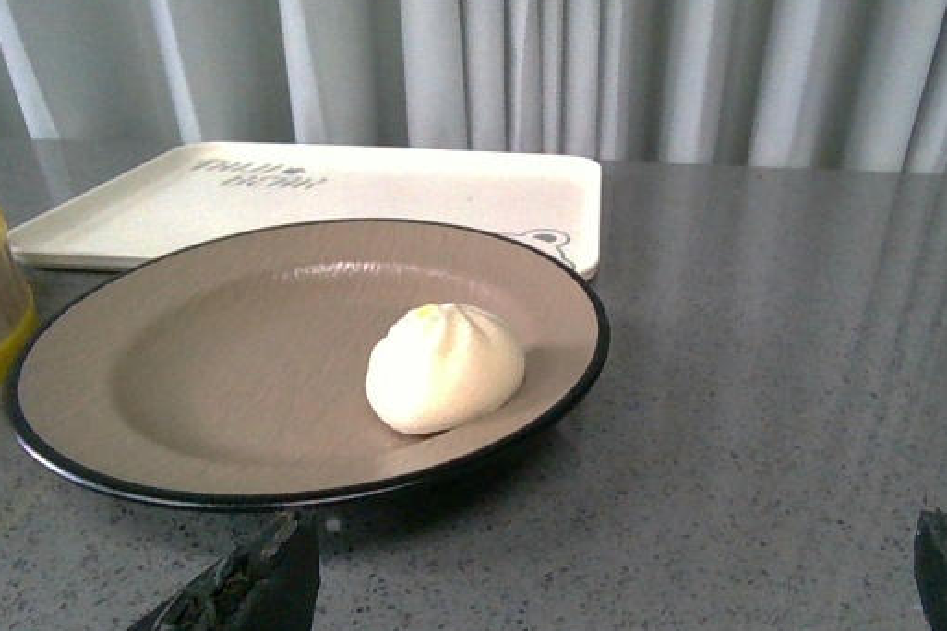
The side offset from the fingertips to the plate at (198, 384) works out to 150 millimetres to the left.
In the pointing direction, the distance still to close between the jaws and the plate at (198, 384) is 181 millimetres.
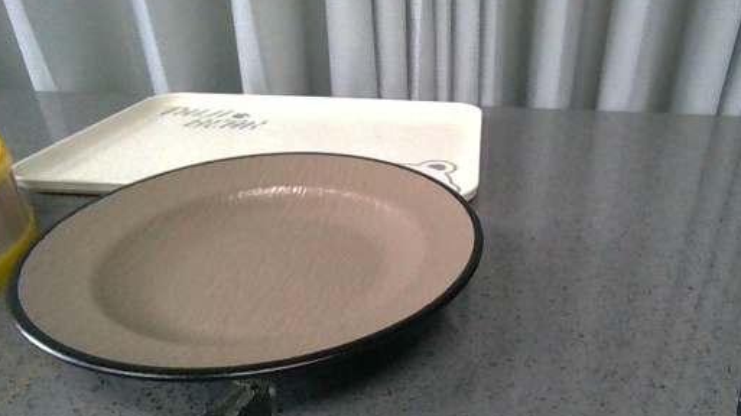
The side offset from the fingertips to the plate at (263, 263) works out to 112 millimetres to the left.
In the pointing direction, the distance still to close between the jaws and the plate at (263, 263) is 208 millimetres.
